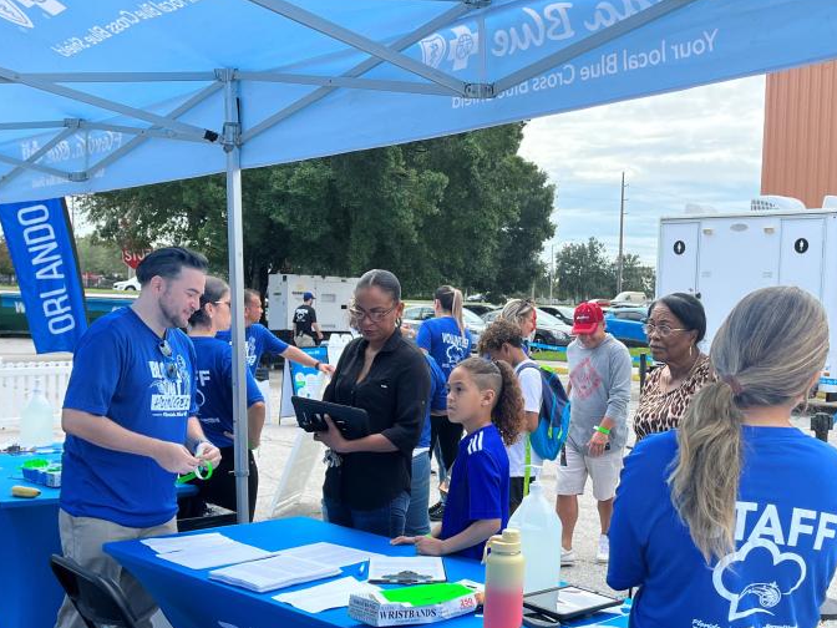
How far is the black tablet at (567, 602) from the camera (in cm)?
260.0
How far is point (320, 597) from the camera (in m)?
2.742
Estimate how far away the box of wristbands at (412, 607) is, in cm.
250.8
